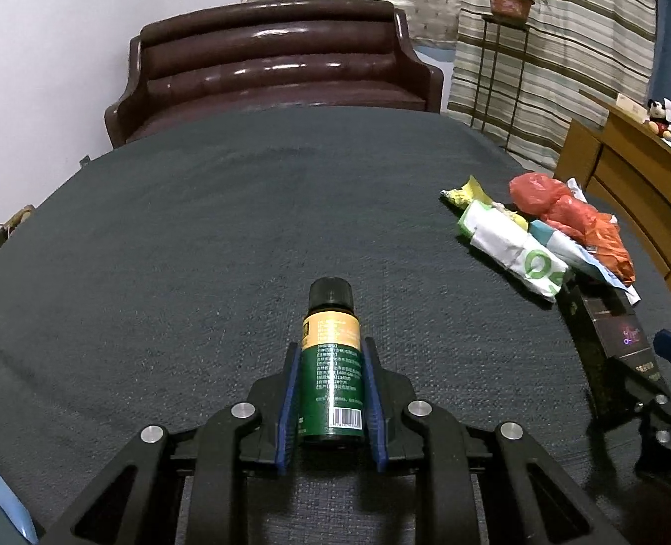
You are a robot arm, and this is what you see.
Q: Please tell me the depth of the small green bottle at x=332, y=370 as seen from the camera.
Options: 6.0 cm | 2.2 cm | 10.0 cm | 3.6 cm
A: 10.0 cm
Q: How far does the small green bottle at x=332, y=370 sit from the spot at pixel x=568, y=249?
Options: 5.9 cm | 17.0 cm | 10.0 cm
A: 17.0 cm
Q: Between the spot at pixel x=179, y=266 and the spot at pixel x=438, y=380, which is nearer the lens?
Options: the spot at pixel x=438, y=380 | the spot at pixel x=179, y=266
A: the spot at pixel x=438, y=380
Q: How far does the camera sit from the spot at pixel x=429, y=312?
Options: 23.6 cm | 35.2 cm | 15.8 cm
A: 15.8 cm
